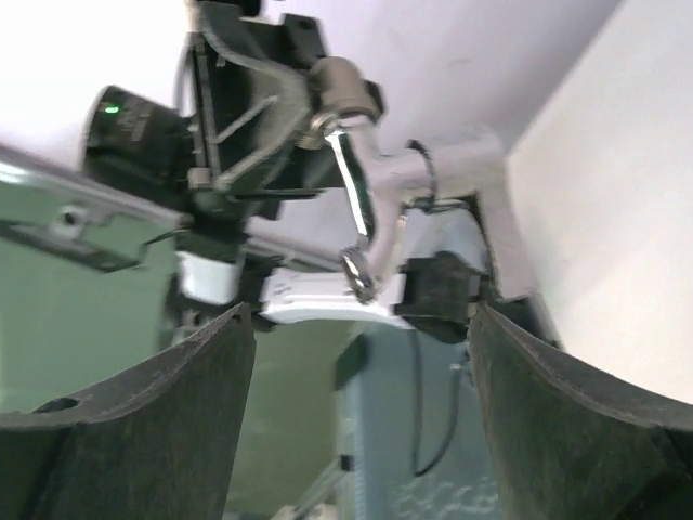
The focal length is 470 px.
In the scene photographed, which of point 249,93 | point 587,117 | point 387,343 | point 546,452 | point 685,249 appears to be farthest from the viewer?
point 387,343

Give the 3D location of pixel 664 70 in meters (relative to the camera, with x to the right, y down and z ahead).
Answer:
(0.317, -0.188, 0.447)

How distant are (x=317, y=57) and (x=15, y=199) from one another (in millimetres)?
757

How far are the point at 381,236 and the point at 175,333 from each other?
649 mm

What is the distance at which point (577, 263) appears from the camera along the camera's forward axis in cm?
48.0

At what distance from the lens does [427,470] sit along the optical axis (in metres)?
0.625

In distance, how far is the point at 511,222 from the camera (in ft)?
0.519

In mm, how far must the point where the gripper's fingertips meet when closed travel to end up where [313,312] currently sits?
408

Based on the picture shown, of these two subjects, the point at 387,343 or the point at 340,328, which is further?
the point at 340,328

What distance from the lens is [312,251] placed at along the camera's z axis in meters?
0.878

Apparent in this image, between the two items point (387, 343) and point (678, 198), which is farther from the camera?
point (387, 343)

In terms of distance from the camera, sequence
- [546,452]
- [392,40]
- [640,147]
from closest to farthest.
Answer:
[546,452] → [640,147] → [392,40]

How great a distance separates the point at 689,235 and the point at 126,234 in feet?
2.621

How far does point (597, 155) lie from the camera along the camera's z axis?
19.68 inches

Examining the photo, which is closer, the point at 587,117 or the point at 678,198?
the point at 678,198

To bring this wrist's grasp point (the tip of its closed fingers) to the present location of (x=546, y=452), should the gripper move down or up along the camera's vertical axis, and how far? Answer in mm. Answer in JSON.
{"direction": "down", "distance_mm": 19}

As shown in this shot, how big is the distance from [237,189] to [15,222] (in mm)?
711

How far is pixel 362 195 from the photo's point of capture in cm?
16.0

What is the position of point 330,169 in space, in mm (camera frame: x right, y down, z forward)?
(-7, -44, 226)

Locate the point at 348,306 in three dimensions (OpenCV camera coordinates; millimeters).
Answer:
(2, 51, 522)

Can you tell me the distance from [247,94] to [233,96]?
0.048 feet

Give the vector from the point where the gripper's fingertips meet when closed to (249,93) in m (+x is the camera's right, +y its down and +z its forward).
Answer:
(-0.051, -0.095, 0.073)

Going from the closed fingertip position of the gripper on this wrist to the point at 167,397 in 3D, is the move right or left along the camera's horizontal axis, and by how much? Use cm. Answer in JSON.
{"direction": "left", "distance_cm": 3.7}

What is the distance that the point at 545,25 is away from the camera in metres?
0.607

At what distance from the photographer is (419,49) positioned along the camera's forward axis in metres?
0.634

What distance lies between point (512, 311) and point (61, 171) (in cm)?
70.8

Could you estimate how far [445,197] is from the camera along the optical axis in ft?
0.526
